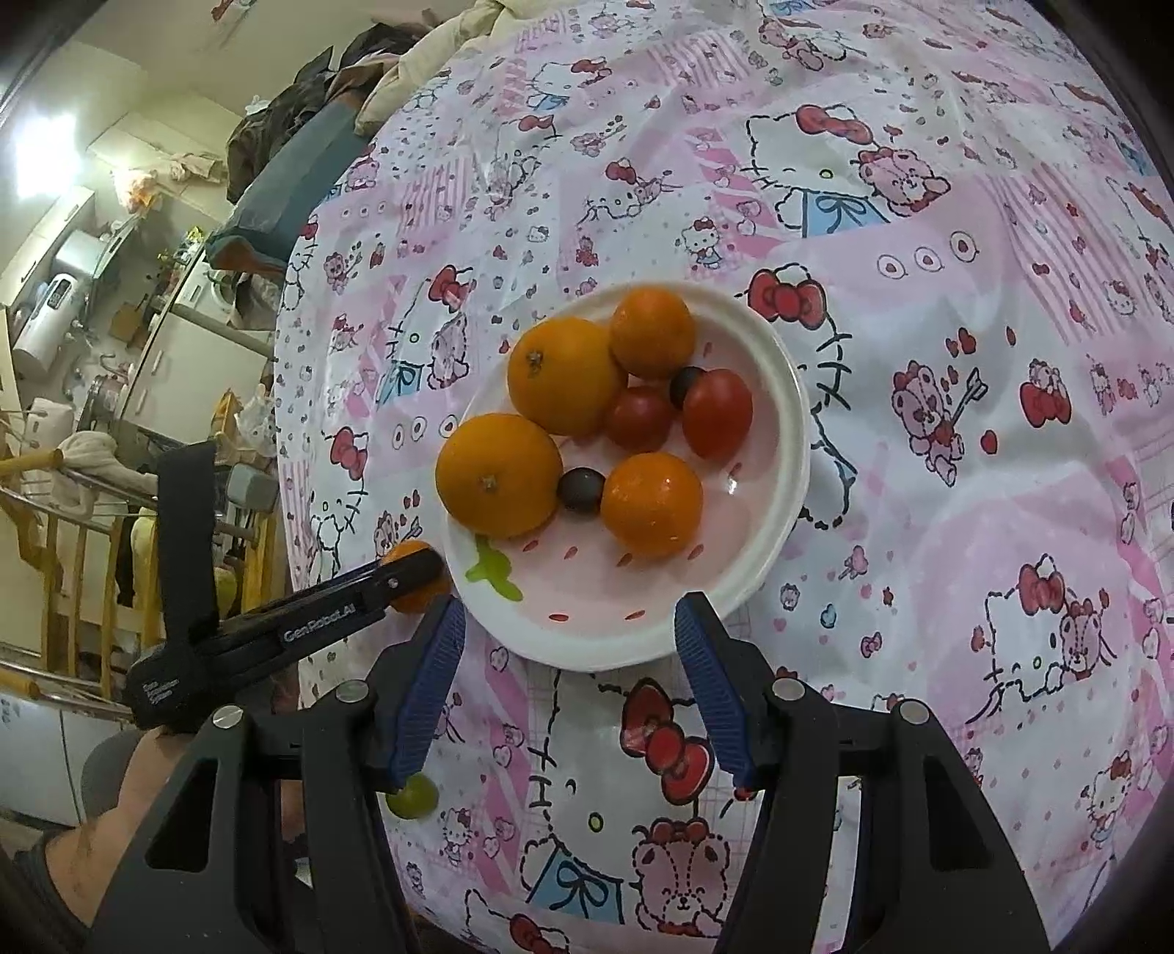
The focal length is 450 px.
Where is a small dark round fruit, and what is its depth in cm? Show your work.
Pixel: (580, 488)
Opposite edges: (575, 512), (584, 467)
Size in the image = sqrt((584 - 575)^2 + (512 - 467)^2) = 46 px
True size: about 2.3 cm
Depth = focal length * true size / size in the image = 450 * 2.3 / 46 = 22.5 cm
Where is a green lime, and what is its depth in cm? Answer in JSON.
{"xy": [417, 800], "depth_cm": 20.9}
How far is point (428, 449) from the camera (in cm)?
29.7
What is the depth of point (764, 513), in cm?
16.4
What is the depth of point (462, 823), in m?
0.202
